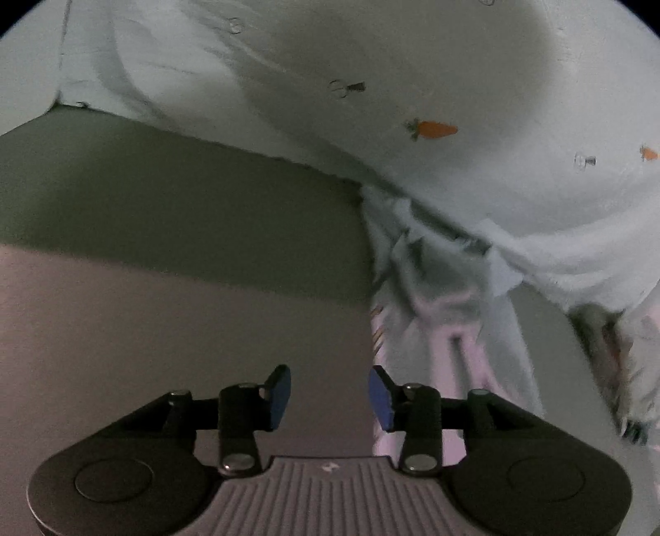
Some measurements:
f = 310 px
Q: what is distance between the spot at pixel 408,325 and the spot at pixel 491,133
a) 16 centimeters
b) 32 centimeters
A: b)
Q: Give an estimate of the distance between the spot at pixel 547,139 and the spot at pixel 182,358.
a) 88 centimeters
b) 56 centimeters
A: b)
Q: Would you say the spot at pixel 558,325 or the spot at pixel 429,167 is farther from the camera?
a) the spot at pixel 558,325
b) the spot at pixel 429,167
A: a)
Q: Depth of the spot at pixel 182,358 from the viewer?
a) 19 centimeters
b) 13 centimeters
A: a)
Q: I wonder if the spot at pixel 491,133 is further away from the camera than the spot at pixel 479,210.
a) No
b) Yes
A: a)
Q: distance the spot at pixel 429,167 and the spot at pixel 479,210
a) 2 centimeters
b) 7 centimeters
c) 13 centimeters
d) 4 centimeters
A: c)
